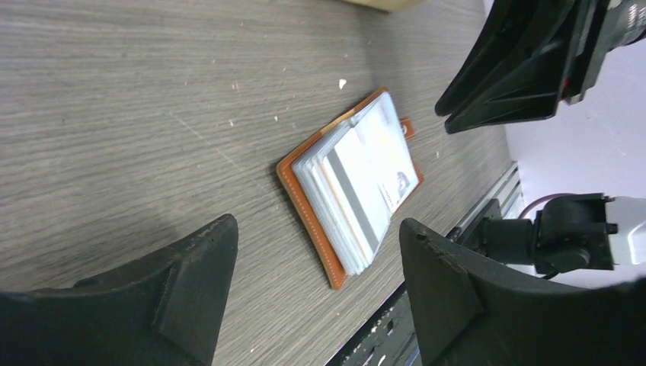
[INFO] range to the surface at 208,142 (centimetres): 18
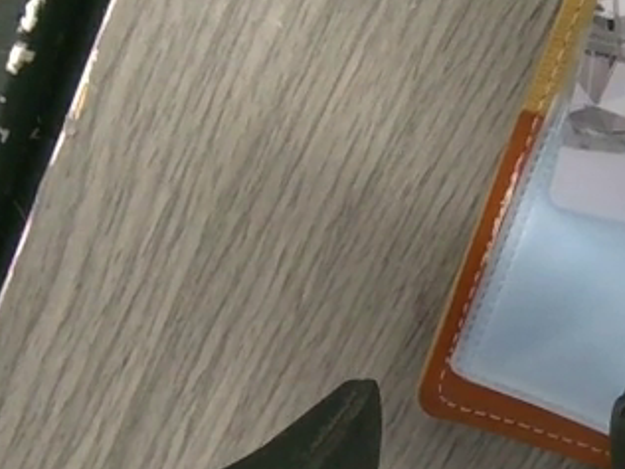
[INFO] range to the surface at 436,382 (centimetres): 16
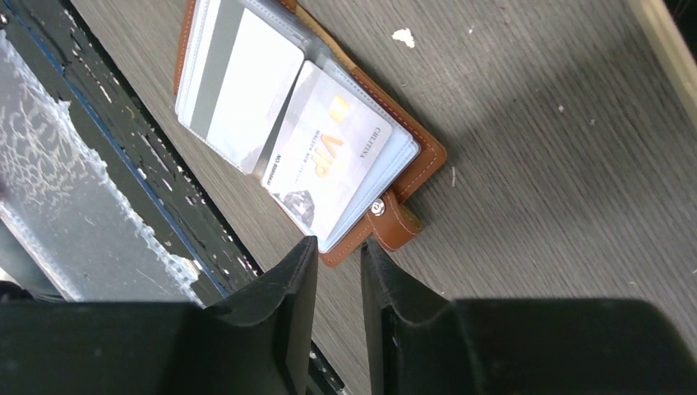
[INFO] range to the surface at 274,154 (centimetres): 20
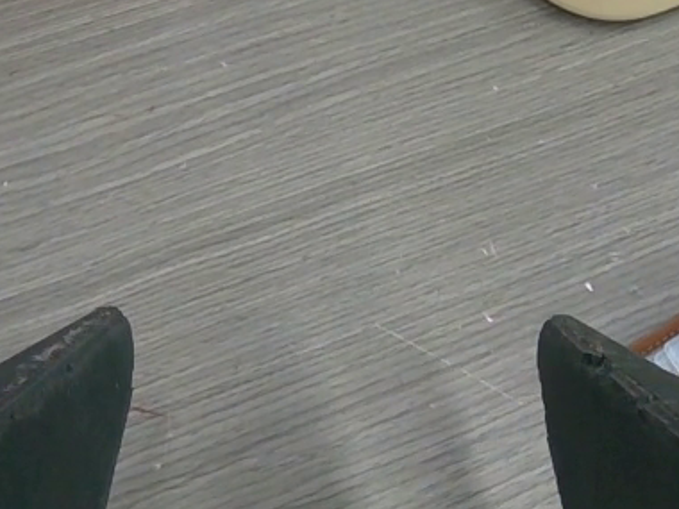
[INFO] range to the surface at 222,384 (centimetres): 23
